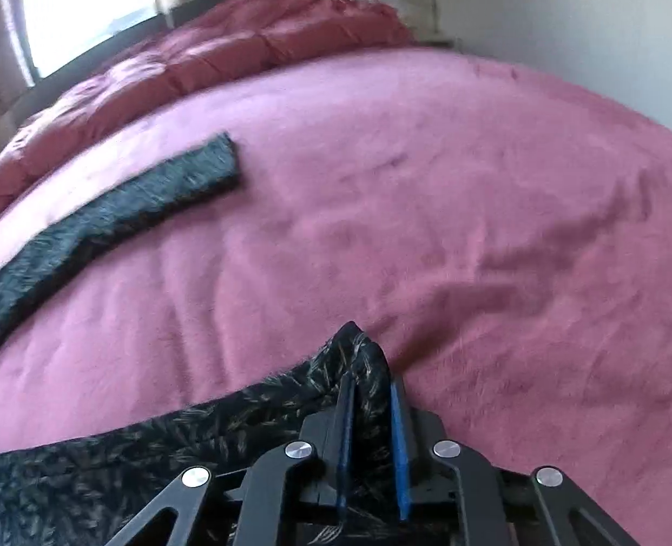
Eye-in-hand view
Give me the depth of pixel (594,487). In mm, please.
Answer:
76 millimeters or so.
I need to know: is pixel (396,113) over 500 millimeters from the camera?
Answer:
no
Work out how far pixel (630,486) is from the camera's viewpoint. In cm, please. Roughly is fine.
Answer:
Roughly 7 centimeters.
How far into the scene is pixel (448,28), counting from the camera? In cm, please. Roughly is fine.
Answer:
It's roughly 155 centimeters from the lens.
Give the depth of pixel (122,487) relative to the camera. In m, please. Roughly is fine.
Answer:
I'd estimate 0.10 meters.
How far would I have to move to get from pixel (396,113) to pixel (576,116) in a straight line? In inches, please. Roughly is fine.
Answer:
Looks like 10 inches.
